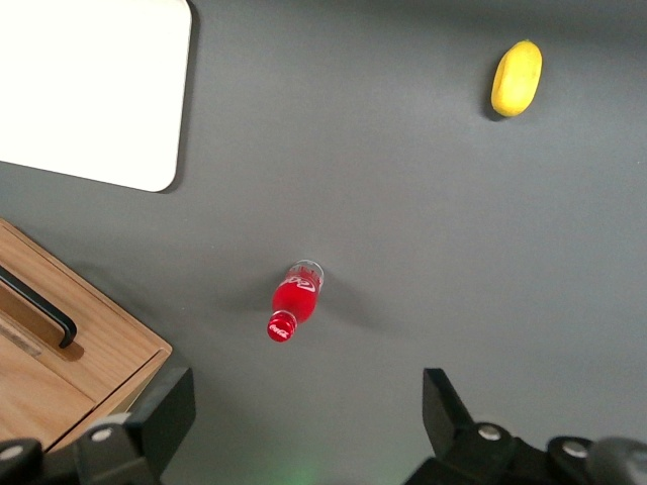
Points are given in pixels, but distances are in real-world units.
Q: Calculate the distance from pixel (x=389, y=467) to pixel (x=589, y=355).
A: 362 mm
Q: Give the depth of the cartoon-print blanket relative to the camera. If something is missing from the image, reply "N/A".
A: N/A
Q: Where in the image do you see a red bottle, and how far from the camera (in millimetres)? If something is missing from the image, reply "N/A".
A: (x=293, y=300), 452 mm
